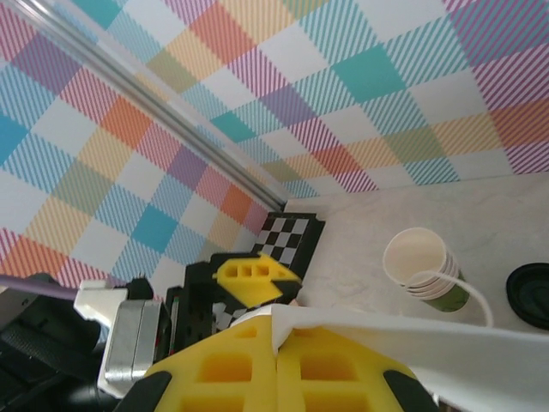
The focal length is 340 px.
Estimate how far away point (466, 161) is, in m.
0.61
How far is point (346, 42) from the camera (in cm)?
48.5
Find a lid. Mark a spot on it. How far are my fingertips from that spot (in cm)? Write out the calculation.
Where the fingertips would meet: pixel (275, 334), depth ≈ 9.3 cm
Lid: pixel (528, 281), depth ≈ 47.9 cm
Forward = object depth - fingertip depth = 47.9 - 9.3 = 38.6 cm
Right of the fingertips ≈ 36.9 cm
Down from the fingertips ≈ 7.1 cm
Straight-line distance = sqrt(forward^2 + right^2 + down^2) = sqrt(38.6^2 + 36.9^2 + 7.1^2) = 53.9 cm
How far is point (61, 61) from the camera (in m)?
0.66
